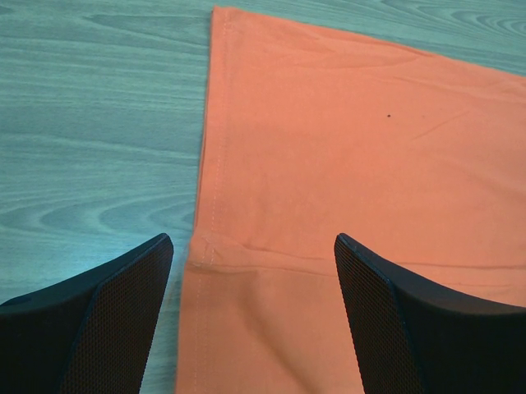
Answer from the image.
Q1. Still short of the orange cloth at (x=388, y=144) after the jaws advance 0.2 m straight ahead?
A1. No

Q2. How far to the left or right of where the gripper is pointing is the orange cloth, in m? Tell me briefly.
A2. Probably 0.120 m right.

